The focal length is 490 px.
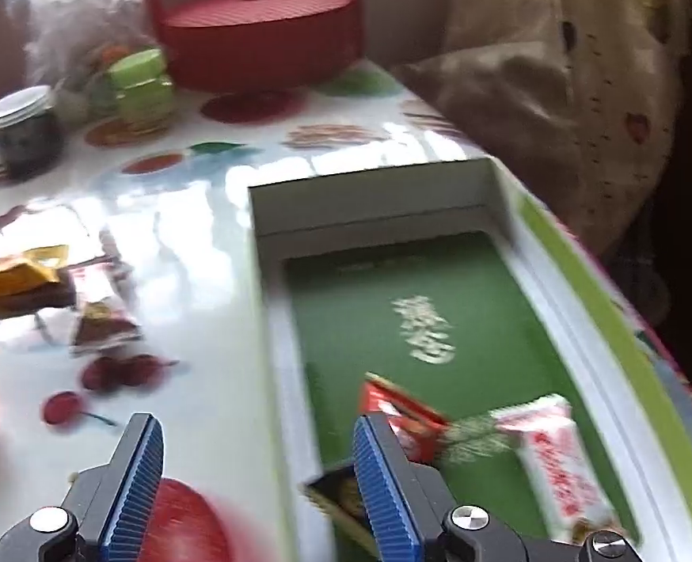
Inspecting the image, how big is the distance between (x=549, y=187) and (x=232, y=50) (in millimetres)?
418

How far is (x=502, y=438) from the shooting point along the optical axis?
0.600 ft

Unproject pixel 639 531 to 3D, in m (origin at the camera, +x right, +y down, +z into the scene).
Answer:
(0.121, 0.094, 0.148)

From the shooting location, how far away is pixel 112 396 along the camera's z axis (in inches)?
7.79

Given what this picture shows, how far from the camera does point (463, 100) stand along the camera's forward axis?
2.037ft

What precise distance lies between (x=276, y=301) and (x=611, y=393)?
16.5cm

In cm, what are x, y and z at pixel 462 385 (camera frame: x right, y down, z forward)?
(5.1, 4.4, 20.2)

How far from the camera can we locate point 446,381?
0.204 meters

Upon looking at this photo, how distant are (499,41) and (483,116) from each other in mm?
150

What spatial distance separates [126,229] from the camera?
28.9cm

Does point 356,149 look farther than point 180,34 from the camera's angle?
No

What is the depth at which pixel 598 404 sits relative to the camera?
191 mm

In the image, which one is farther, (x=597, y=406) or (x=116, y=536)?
(x=597, y=406)

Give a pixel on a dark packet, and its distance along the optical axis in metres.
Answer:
[340, 504], 0.150 metres

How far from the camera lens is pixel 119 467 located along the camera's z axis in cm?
8.6

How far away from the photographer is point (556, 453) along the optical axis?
0.519ft

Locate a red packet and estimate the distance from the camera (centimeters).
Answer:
(403, 413), 17.6 centimeters

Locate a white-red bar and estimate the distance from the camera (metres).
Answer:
[557,468], 0.154 metres

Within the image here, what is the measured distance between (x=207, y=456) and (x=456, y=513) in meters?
0.128

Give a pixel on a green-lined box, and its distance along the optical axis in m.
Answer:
[602,393], 0.195 m

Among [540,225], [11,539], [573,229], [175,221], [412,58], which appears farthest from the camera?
[412,58]
